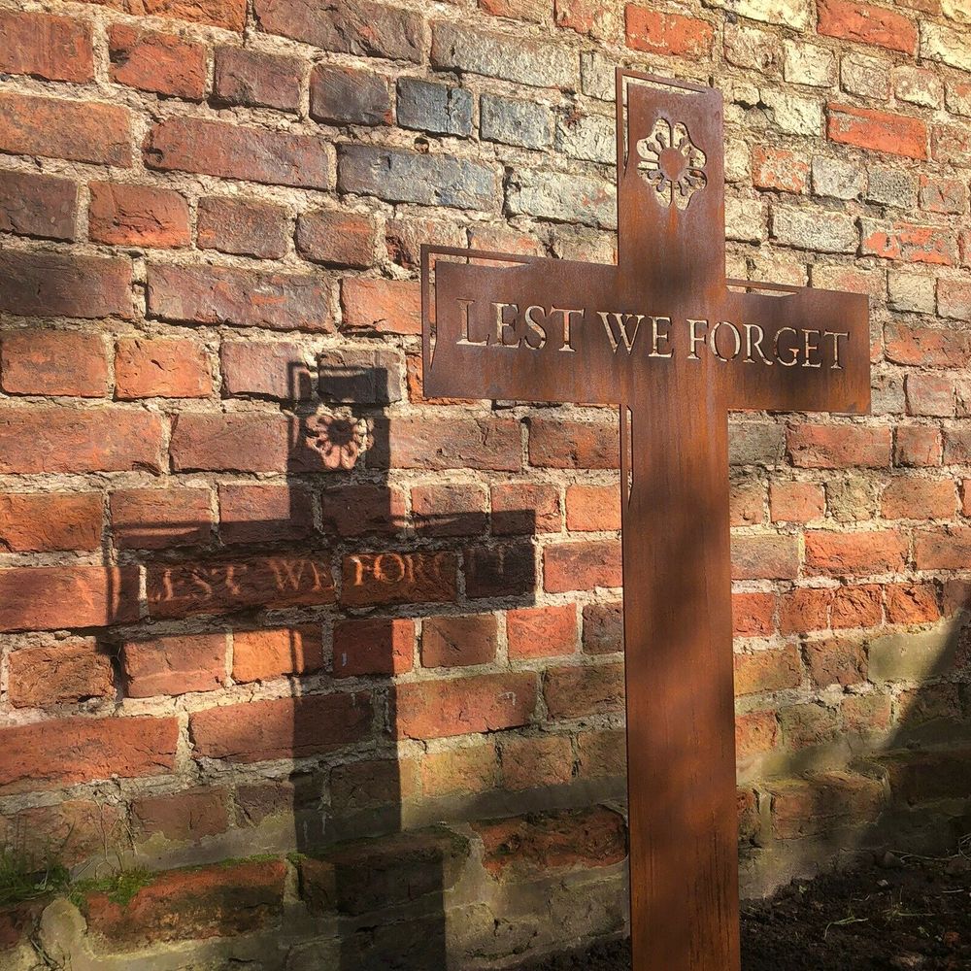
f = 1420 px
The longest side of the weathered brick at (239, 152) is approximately 0.2 metres.
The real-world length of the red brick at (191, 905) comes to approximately 0.2 metres.
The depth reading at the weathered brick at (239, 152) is 1.6 metres.
